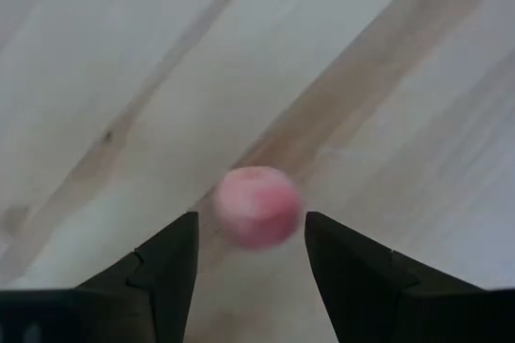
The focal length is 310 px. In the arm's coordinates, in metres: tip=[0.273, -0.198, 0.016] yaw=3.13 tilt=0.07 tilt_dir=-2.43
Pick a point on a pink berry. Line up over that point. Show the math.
Pink berry: pixel (255, 204)
Where the gripper would land: (250, 212)
Offset right in the image ~ 0.002 m
Offset up in the image ~ 0.003 m
Image right, in the arm's axes = (cos(yaw), sin(yaw)) = (cos(3.13), sin(3.13)) = (-1.000, 0.012)
Image up, in the arm's axes = (-sin(yaw), cos(yaw)) = (-0.012, -1.000)
Move = offset right * image right + offset up * image up = 0.002 * (-1.000, 0.012) + 0.003 * (-0.012, -1.000) = (-0.002, -0.003) m
New position = tip + move = (0.273, -0.198) + (-0.002, -0.003) = (0.271, -0.201) m
Length of the move = sqrt((-0.002)**2 + (-0.003)**2) = 0.004 m
Lined up to begin with (within 0.02 m)? 0.004 < 0.02, so yes
